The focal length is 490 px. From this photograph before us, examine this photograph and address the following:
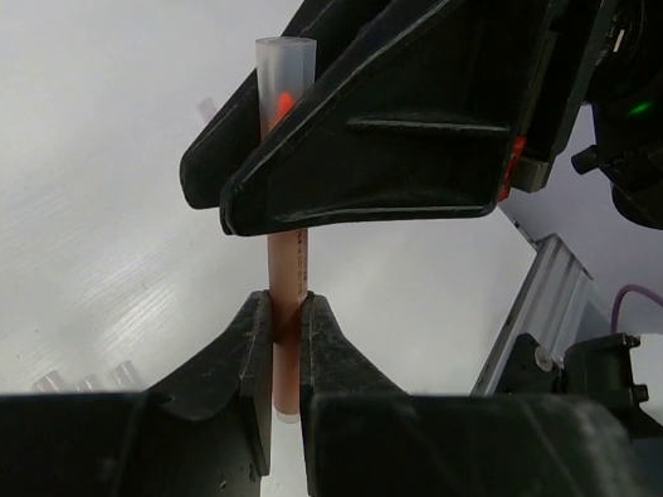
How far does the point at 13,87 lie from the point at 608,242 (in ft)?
2.317

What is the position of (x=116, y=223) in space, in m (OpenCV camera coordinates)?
(-0.163, -0.019, 0.365)

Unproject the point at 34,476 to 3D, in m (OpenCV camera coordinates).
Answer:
(-0.019, 0.015, 0.030)

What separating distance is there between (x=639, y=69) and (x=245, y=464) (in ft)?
0.668

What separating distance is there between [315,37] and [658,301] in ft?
2.393

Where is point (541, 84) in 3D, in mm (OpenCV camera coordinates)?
(60, -47, 142)

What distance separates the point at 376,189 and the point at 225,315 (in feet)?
0.933

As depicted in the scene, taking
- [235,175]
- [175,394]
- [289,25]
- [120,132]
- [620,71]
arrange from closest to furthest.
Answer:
[175,394] → [235,175] → [289,25] → [620,71] → [120,132]

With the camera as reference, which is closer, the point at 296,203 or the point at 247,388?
the point at 247,388

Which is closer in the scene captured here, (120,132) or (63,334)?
(63,334)

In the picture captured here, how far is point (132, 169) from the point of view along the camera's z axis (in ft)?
1.283

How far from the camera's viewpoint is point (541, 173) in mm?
145

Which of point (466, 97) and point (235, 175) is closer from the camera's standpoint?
point (235, 175)

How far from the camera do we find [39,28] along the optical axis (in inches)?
15.44

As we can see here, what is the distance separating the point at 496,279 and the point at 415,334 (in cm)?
16.8

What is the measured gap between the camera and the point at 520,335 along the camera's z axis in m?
0.581

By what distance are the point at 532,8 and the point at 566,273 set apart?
2.117 ft

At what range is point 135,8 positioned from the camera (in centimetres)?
45.8

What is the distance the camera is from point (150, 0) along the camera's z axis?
472 millimetres

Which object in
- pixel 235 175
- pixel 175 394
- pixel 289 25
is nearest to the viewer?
pixel 175 394

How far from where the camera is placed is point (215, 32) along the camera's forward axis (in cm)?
50.5

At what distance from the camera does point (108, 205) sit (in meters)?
0.367

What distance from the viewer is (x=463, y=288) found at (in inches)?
22.25
